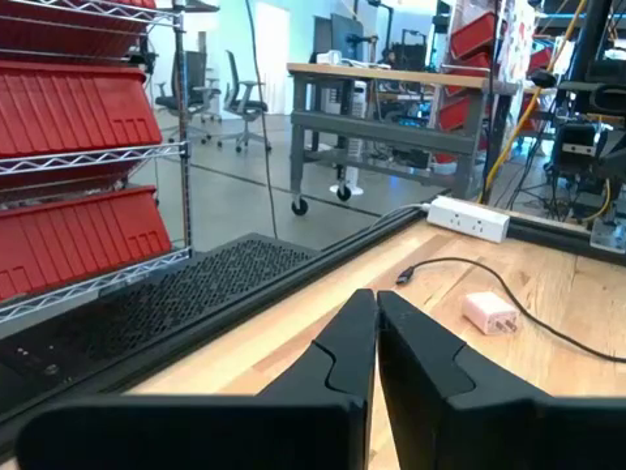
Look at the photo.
Which one is less deep in the scene, pixel (x=180, y=37) or pixel (x=278, y=48)? -> Pixel (x=180, y=37)
Say the depth of pixel (x=571, y=172). -> 0.56 m
What distance is there between pixel (x=180, y=37) and pixel (x=146, y=203)? -> 0.47 m
Please give distance of pixel (x=502, y=111) from pixel (x=571, y=172). -> 2.05 m
Which of pixel (x=502, y=111) and pixel (x=146, y=203) is the camera farther from? -> Pixel (x=502, y=111)
